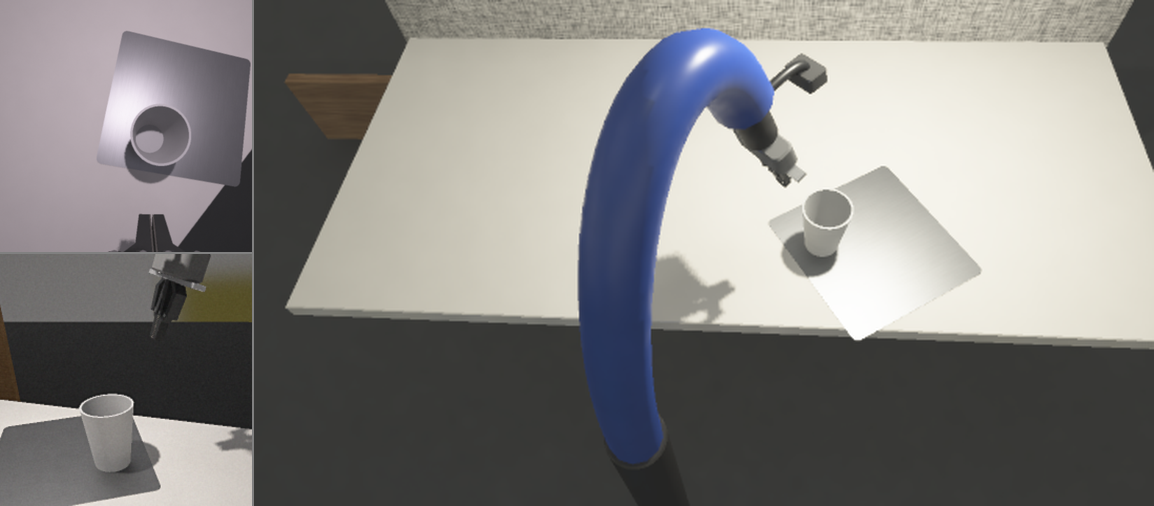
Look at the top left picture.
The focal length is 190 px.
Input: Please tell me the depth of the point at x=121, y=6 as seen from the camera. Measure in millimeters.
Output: 364
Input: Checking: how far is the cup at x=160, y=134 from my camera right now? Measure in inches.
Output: 13.0
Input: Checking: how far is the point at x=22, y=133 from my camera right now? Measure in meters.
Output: 0.328
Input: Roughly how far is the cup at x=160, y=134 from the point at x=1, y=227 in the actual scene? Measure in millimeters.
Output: 291
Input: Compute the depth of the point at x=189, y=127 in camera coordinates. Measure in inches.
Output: 9.4
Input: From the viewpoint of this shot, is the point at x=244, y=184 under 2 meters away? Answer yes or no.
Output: Yes
